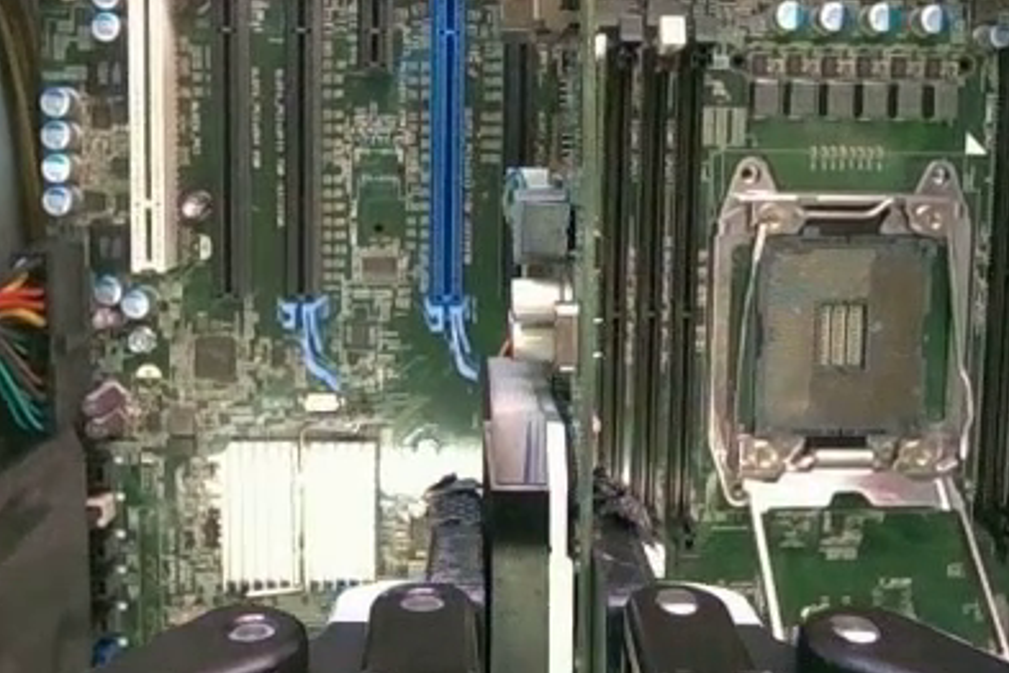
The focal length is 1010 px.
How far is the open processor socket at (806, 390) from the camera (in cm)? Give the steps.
Actual size: about 7.7 cm
Edge pixels: (711, 396), (968, 381)
Apparent size = sqrt((968 - 711)^2 + (396 - 381)^2) = 257 px
Distance from the camera = focal length * actual size / apparent size = 1010 * 7.7 / 257 = 30.3 cm
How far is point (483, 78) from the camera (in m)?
0.287
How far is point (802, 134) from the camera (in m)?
0.291
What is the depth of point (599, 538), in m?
0.138
